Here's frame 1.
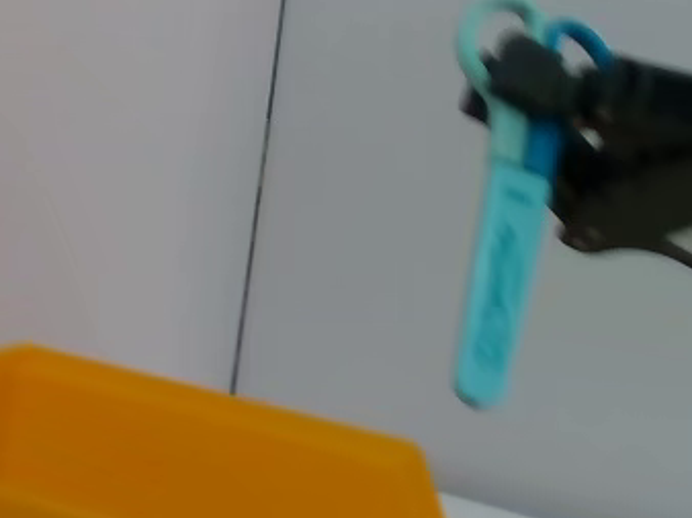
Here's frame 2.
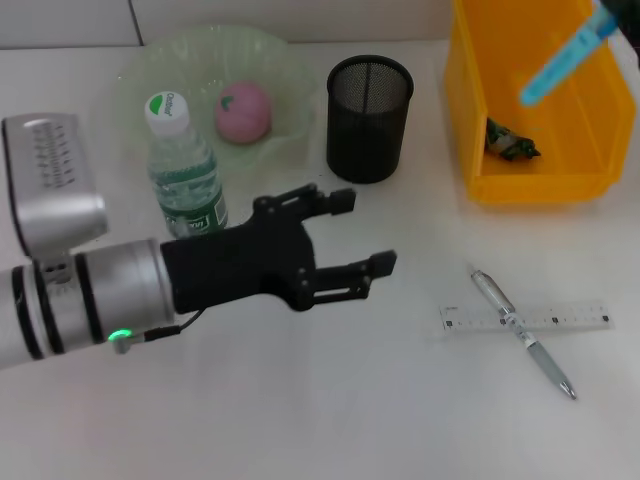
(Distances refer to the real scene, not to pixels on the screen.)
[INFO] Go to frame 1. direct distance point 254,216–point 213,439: 346 mm
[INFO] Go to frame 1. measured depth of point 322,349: 808 mm
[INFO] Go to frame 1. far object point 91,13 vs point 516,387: point 516,387
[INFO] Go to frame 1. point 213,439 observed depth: 484 mm
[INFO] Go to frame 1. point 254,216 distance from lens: 815 mm
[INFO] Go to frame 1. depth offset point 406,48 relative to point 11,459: 243 mm
